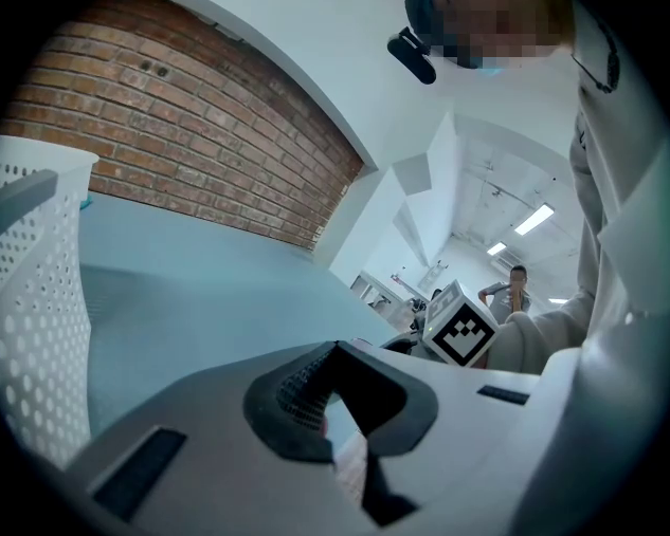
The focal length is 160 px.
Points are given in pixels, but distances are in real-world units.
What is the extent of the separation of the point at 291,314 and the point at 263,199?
55.8cm

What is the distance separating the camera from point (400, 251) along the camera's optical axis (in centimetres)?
234.7

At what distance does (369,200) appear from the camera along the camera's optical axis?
0.887m

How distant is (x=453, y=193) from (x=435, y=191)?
1171 mm

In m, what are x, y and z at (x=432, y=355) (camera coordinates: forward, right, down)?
(0.161, 0.116, 0.106)

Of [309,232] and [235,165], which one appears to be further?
[309,232]

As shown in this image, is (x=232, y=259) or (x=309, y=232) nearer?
(x=232, y=259)

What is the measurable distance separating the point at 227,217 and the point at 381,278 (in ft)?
4.565

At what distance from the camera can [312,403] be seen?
0.262ft

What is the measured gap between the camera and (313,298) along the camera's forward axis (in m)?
0.530

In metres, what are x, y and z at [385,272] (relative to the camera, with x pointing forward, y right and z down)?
(2.423, 0.791, 0.067)

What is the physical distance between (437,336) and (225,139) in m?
0.788

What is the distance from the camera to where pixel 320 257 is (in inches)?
40.87

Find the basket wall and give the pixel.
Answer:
[39,316]

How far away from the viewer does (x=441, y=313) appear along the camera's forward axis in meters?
0.151

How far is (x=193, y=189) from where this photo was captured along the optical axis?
0.442 metres

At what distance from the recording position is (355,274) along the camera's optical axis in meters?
1.265

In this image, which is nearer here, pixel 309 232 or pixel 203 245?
pixel 203 245
